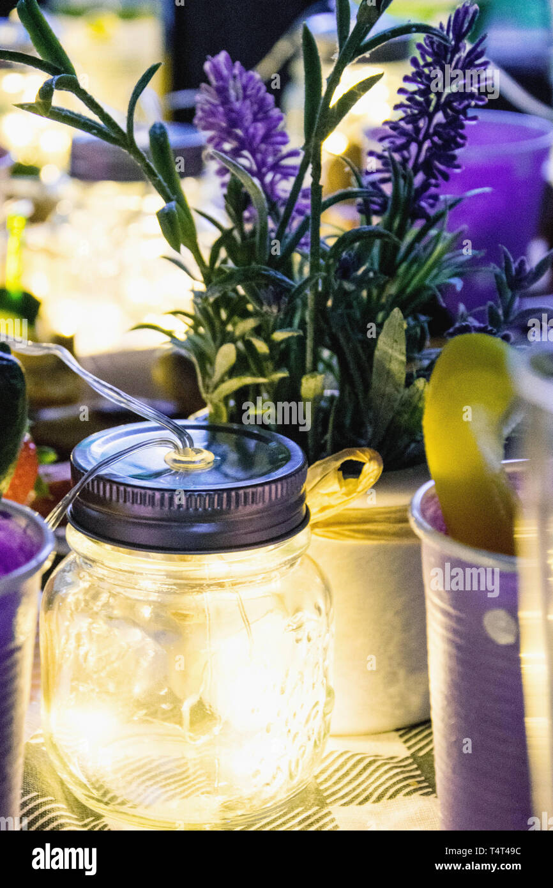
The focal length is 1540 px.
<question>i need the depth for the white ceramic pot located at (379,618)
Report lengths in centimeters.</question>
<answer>55.7 cm</answer>
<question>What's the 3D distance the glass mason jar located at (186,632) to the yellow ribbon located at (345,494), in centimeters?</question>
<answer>7.3 cm</answer>
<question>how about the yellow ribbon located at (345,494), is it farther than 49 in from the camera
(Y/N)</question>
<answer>N</answer>
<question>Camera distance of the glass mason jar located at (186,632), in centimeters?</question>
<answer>51.2 cm</answer>
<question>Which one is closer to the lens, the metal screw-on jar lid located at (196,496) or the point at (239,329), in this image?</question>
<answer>The metal screw-on jar lid located at (196,496)</answer>
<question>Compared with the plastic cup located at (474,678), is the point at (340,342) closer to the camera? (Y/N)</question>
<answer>N</answer>
